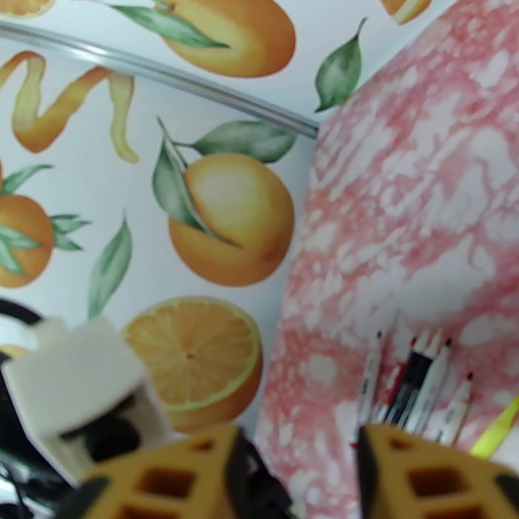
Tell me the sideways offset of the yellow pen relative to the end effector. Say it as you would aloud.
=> fourteen centimetres to the right
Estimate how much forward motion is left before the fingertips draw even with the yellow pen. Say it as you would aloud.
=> eleven centimetres
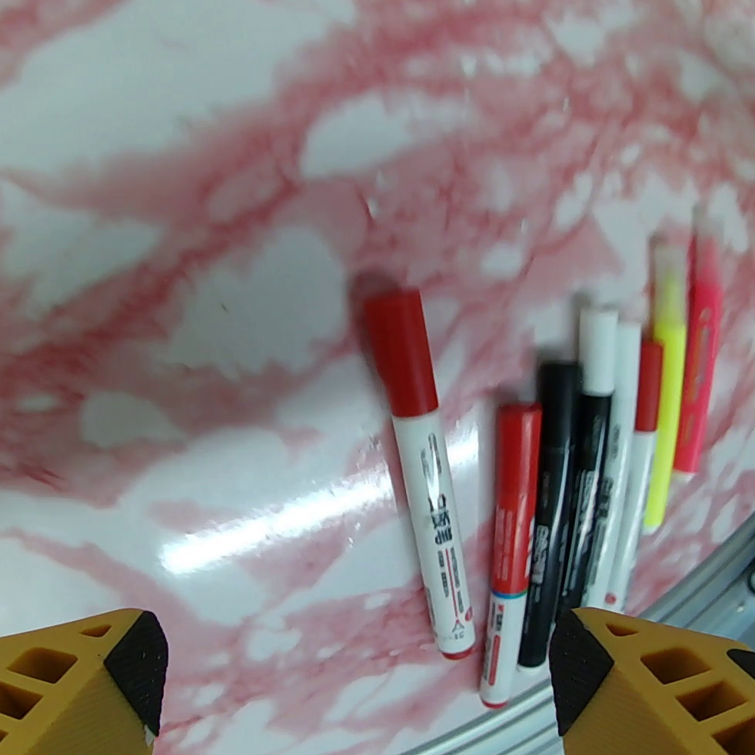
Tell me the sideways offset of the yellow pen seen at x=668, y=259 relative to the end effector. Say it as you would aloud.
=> fifteen centimetres to the right
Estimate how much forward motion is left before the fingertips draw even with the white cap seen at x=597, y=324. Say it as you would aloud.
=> ten centimetres
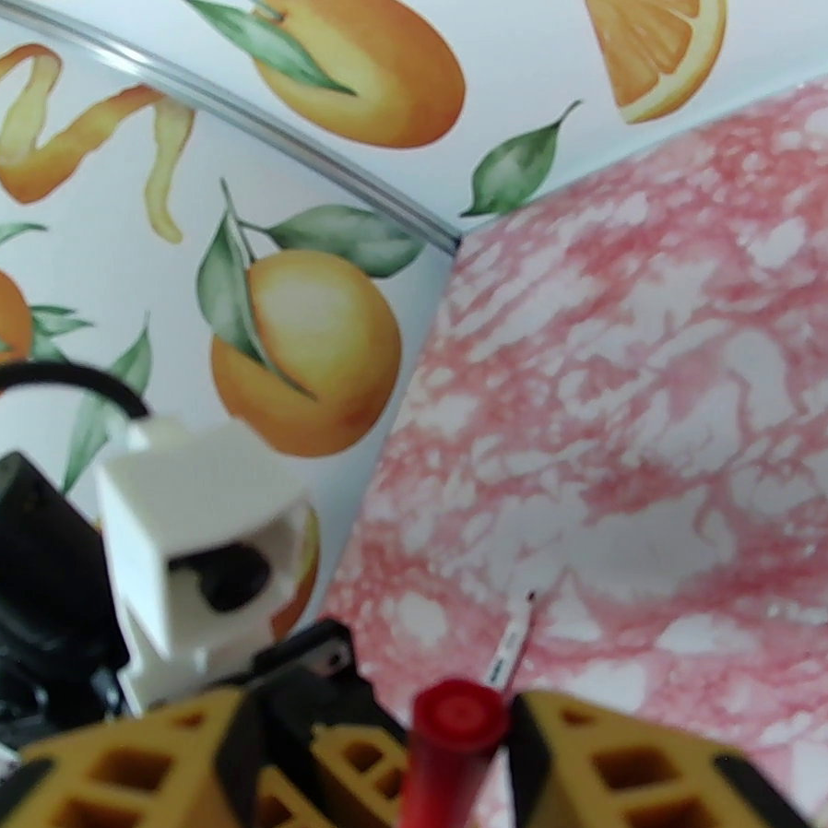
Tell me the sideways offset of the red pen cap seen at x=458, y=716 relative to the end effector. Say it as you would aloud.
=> one centimetre to the right
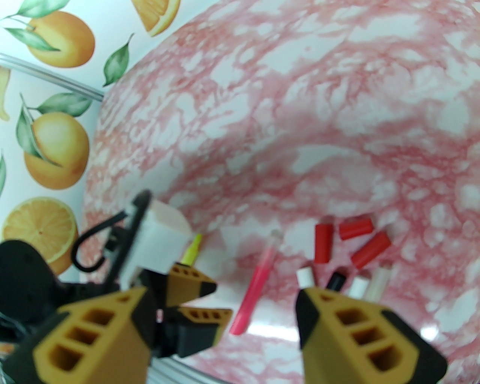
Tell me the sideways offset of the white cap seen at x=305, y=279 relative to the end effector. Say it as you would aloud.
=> seven centimetres to the right
